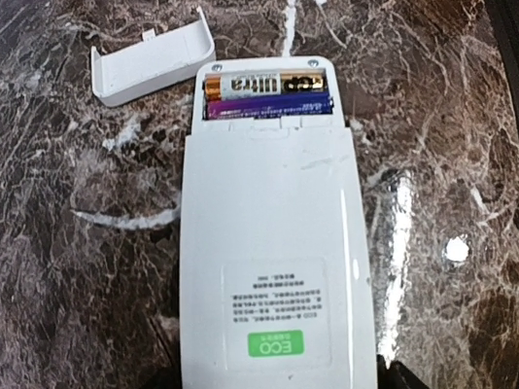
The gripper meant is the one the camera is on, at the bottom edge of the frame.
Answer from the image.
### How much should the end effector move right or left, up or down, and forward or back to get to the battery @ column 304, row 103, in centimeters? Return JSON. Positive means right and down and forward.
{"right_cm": 0.8, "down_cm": -7.5, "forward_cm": 5.2}

